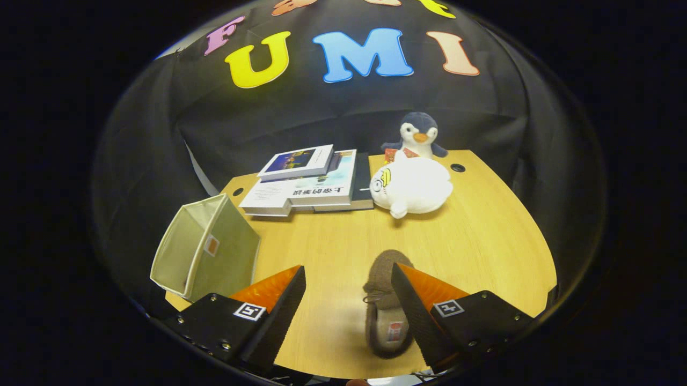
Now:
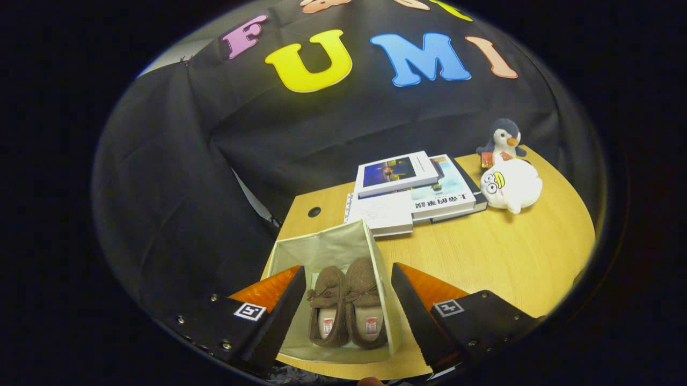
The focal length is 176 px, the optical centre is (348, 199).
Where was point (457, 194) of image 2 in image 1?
[334, 186]
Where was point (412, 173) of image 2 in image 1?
[305, 164]
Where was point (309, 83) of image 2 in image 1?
[251, 80]
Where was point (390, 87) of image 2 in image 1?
[321, 83]
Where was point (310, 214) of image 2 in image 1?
[234, 193]
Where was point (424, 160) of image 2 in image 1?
[325, 152]
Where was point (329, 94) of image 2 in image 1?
[268, 89]
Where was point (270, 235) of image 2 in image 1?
hidden
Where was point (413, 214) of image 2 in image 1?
[290, 200]
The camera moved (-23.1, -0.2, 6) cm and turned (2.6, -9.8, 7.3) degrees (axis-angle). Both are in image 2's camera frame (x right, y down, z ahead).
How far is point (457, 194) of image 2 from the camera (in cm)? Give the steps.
Same point in image 1: (334, 186)
Lens distortion: too large to triangulate
Estimated depth ≈ 37.6 cm
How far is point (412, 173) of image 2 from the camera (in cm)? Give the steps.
Same point in image 1: (305, 164)
Lens distortion: too large to triangulate
Estimated depth ≈ 46.5 cm
